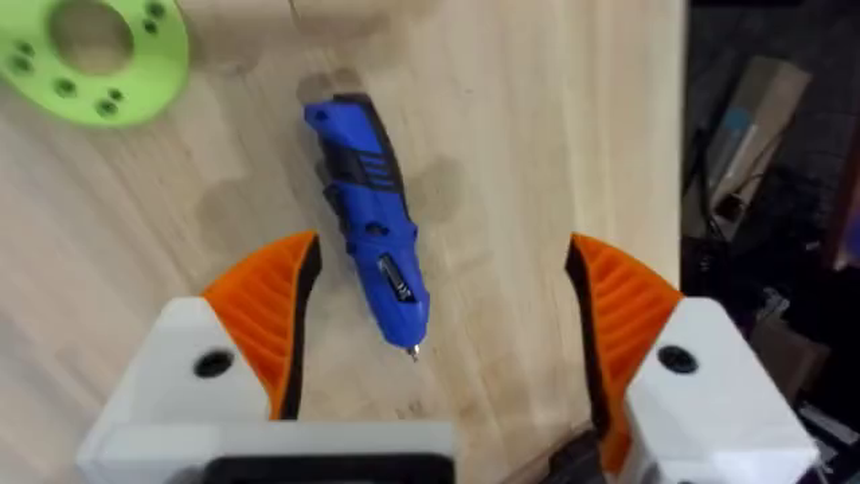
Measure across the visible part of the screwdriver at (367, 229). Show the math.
True span ≈ 4.8 cm
Opposite edges: (345, 237), (410, 217)
Span in pixels = √((410 - 345)² + (237 - 217)²) = 68 px
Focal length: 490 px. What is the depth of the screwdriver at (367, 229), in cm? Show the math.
Depth = focal length × true span / span in pixels = 490 × 4.8 / 68 = 34.6 cm
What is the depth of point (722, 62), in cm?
172.6
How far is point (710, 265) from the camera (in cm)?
222.6
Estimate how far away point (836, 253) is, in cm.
103.2
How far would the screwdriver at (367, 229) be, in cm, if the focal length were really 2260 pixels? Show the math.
Depth = focal length × true span / span in pixels = 2260 × 4.8 / 68 = 159.5 cm
